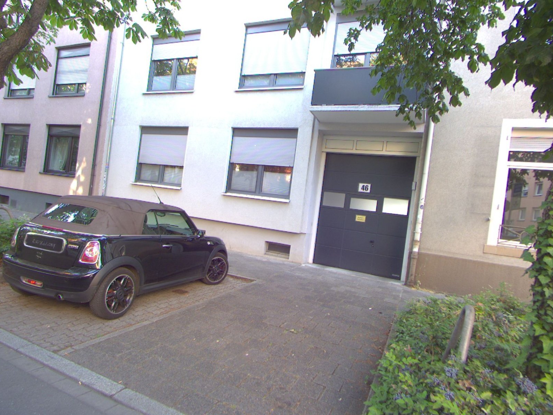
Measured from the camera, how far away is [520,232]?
7.42 m

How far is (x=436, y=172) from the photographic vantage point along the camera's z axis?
7935mm

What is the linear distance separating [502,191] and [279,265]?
206 inches

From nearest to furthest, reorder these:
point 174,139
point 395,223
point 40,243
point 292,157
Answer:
point 40,243 < point 395,223 < point 292,157 < point 174,139

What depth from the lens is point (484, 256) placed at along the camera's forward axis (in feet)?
24.4

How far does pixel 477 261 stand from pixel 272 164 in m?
5.47

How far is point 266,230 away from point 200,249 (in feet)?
12.8

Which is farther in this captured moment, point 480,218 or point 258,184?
point 258,184

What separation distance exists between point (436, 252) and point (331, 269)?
8.37 feet

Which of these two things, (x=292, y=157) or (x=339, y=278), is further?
(x=292, y=157)

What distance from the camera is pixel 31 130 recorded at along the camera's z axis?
1406cm

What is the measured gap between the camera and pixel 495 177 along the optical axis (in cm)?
745

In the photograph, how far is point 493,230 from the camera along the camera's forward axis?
24.3 feet

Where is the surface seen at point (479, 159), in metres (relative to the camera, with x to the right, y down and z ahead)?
(4.45, -1.00, 7.60)

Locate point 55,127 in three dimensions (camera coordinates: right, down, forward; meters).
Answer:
(-8.88, -3.10, 13.61)

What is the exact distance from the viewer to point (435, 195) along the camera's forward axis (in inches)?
311

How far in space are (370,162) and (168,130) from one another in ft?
21.3

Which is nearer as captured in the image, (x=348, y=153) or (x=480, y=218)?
(x=480, y=218)

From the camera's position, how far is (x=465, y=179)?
25.2 ft

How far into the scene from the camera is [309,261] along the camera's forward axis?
9.55 m

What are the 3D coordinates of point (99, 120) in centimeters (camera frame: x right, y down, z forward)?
(-639, -302, 1228)

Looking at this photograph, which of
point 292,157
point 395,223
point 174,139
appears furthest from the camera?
point 174,139

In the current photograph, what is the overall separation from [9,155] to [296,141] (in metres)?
14.2
